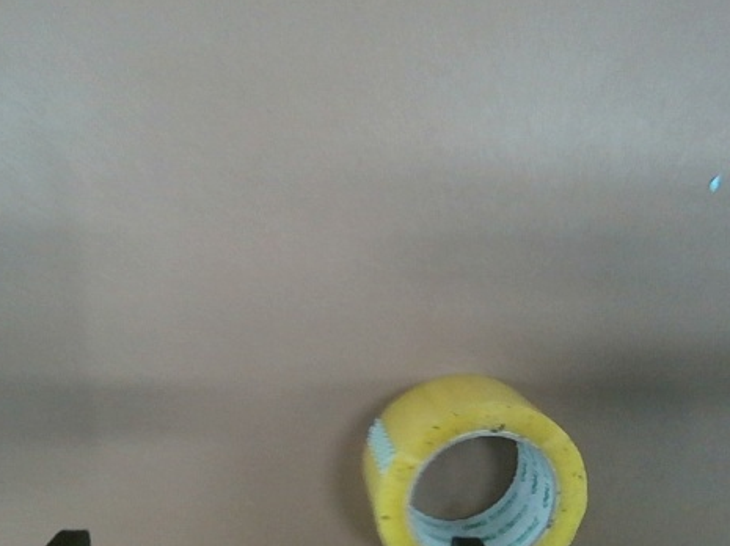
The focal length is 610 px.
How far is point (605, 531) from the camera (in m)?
0.363
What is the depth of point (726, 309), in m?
0.334
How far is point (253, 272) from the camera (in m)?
0.320
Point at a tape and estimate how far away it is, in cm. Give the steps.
Position in the image: (529, 527)
Edges: (374, 509), (579, 455)
Apparent size = √((579 - 374)² + (509 - 455)²) = 212 px
Real size ≈ 10.7 cm
Distance = focal length · real size / apparent size = 610 · 10.7 / 212 = 30.8 cm
